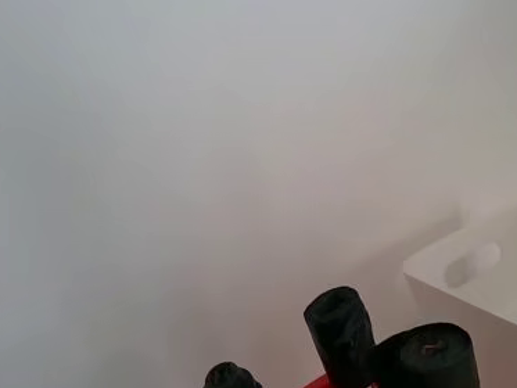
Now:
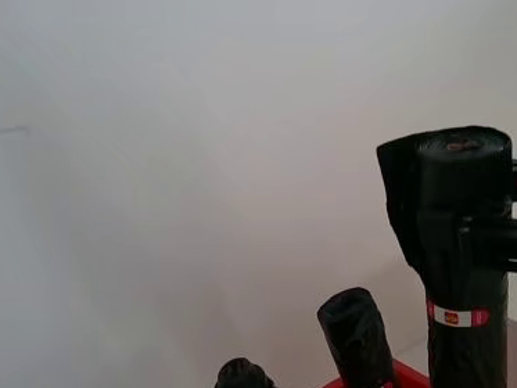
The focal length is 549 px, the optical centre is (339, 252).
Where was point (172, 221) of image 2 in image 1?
[151, 220]
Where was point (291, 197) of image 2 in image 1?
[273, 193]
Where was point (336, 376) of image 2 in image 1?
[321, 373]
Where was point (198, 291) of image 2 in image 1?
[180, 291]
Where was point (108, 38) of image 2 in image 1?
[81, 30]
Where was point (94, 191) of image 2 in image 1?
[70, 191]
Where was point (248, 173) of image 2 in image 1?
[229, 170]
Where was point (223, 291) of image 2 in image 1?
[205, 291]
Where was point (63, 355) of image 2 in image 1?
[40, 361]
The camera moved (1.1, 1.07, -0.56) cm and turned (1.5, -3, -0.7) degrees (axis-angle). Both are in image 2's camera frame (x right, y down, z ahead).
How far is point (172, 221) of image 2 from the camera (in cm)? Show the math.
Same point in image 1: (151, 220)
Lens distortion: small
Without the rotation = (151, 220) rotated by (-1.5, 3, 0.7) degrees = (183, 233)
Disparity in y = 233 − 221 = 12 px
Pixels from centre = 233 − 252 = -19 px
Depth = (focal length × move down − pixels from centre × move ahead) ÷ disparity = (549 × 1.07 − (-19) × (-0.56)) ÷ 12 = (587.43 − 10.64) ÷ 12 = 576.79 ÷ 12 = 48.1 cm
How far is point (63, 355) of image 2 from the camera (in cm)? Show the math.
Same point in image 1: (40, 361)
Lens distortion: small
Without the rotation = (40, 361) rotated by (-1.5, 3, 0.7) degrees = (73, 369)
Disparity in y = 369 − 355 = 14 px
Pixels from centre = 369 − 252 = 117 px
Depth = (focal length × move down − pixels from centre × move ahead) ÷ disparity = (549 × 1.07 − 117 × (-0.56)) ÷ 14 = (587.43 − (-65.52)) ÷ 14 = 652.95 ÷ 14 = 46.6 cm
